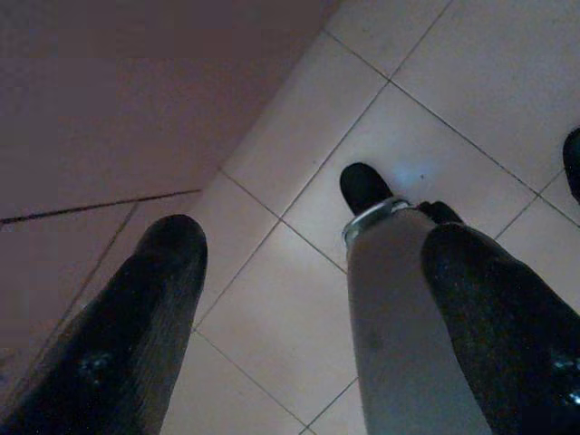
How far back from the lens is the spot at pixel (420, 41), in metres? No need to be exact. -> approx. 0.56 metres
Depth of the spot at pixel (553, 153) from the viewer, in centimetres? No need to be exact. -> approx. 55 centimetres
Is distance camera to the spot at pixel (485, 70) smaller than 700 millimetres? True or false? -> true
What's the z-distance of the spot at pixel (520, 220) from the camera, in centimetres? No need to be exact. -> approx. 58 centimetres
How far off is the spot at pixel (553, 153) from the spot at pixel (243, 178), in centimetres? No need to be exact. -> approx. 50 centimetres
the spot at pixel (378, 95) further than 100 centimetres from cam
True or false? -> false
